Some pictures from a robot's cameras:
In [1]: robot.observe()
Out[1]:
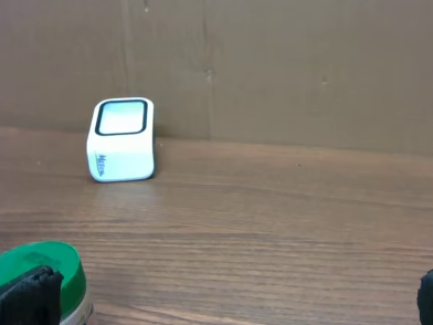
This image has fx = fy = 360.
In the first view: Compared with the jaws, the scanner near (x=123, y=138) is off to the left.
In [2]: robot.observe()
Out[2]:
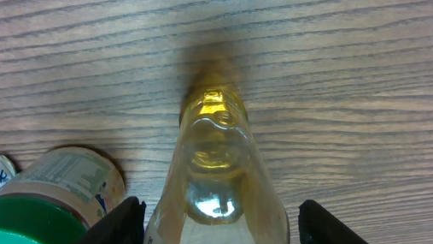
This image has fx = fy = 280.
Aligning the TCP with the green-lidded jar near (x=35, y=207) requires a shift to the left.
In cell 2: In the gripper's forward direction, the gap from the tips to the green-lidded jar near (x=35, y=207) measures 2.6 centimeters.
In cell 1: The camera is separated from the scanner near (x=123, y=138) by 50.4 centimeters.
